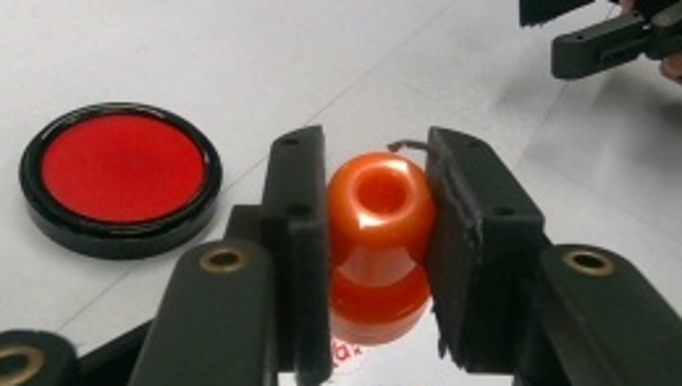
camera to the spot at pixel (562, 219) distance pls
In cm, please. Reply in plain English.
Answer:
That's 26.5 cm.
How much deeper does the spot at pixel (497, 148) sit in the image than the orange stamp @ (381, 237)? In cm, please. Reply in plain English.
Answer:
Looks like 19.2 cm.
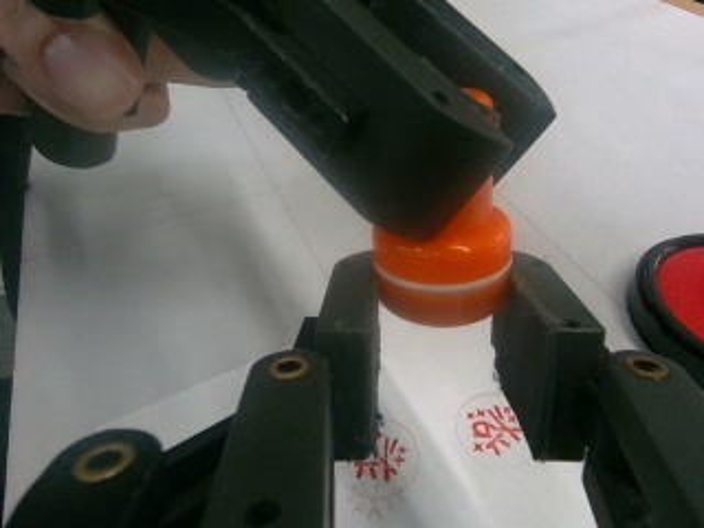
camera to the paper @ (447, 386) distance pls
In cm, please. Reply in plain English.
Answer:
That's 15.0 cm.
How much deeper does the spot at pixel (674, 40) sit in the image than the spot at pixel (100, 67)? In cm, please. Reply in plain English.
Answer:
Looks like 21.6 cm.
